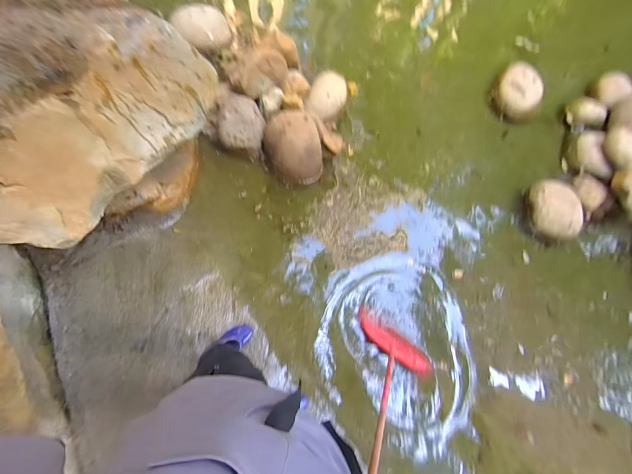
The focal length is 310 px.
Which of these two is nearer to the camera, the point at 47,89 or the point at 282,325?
the point at 47,89

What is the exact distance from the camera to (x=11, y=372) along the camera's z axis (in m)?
0.776

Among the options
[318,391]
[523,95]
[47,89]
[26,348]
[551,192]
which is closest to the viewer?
[47,89]

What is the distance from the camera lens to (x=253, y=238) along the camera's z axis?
57.09 inches

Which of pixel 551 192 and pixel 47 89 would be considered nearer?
pixel 47 89

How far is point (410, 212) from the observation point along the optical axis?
1.473 m

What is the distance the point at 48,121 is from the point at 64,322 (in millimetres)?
725

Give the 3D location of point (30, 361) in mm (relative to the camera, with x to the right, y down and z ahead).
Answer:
(-895, 392, 959)

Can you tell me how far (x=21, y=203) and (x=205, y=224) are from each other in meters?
0.660

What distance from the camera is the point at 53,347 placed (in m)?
1.077

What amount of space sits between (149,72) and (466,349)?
1.633 m

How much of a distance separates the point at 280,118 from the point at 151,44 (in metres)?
0.618

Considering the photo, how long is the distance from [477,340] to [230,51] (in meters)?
2.064

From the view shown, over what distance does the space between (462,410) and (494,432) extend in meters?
0.328

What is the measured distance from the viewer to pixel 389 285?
1.393m

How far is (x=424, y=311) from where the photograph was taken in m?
1.382

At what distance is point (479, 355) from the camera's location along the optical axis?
4.467ft

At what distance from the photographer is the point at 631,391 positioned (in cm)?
163.7

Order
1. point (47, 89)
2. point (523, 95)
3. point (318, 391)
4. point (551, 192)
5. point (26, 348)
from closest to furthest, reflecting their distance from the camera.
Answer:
1. point (47, 89)
2. point (26, 348)
3. point (318, 391)
4. point (551, 192)
5. point (523, 95)

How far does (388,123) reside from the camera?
1808 millimetres

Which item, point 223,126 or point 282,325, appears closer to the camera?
point 282,325

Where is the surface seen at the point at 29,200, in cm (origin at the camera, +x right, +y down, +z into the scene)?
(-82.1, -10.3, 87.4)

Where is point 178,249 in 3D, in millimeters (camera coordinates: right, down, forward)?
(-612, 54, 1363)
